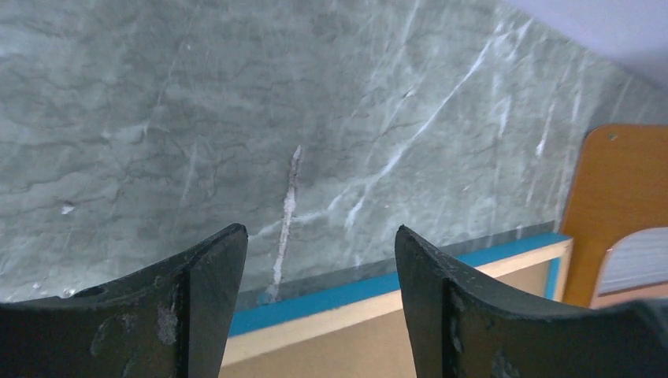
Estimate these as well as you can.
Between the spot at pixel (611, 297) and the spot at pixel (589, 100), the one that lies farther from the camera is the spot at pixel (611, 297).
In camera coordinates, the spot at pixel (135, 231) has a depth of 0.150 meters.
Seen from the camera, of the spot at pixel (565, 212) and the spot at pixel (124, 209) the further one is the spot at pixel (565, 212).
